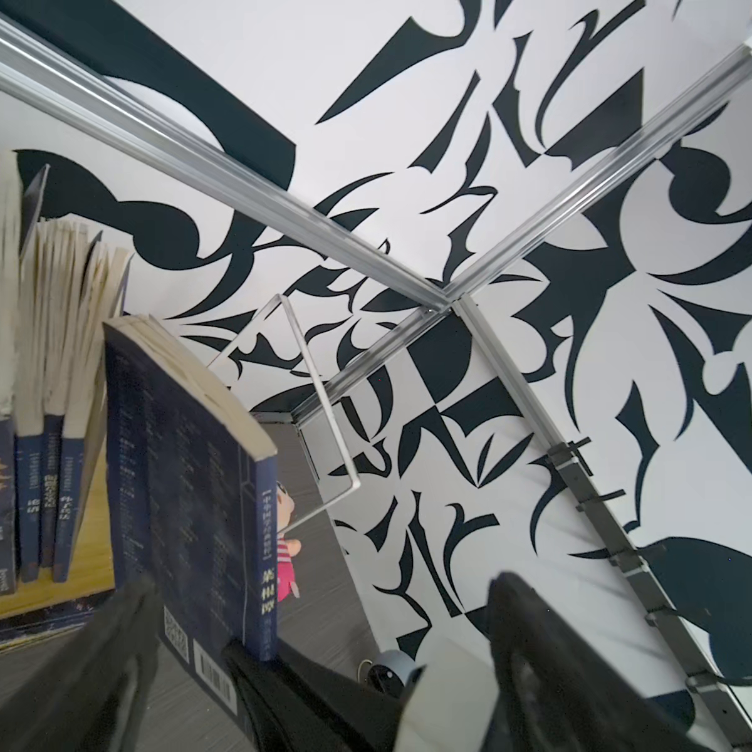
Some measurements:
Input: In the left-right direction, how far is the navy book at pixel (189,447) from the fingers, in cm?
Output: From here, 5.0 cm left.
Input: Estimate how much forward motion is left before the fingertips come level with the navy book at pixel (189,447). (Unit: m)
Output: About 0.075 m.
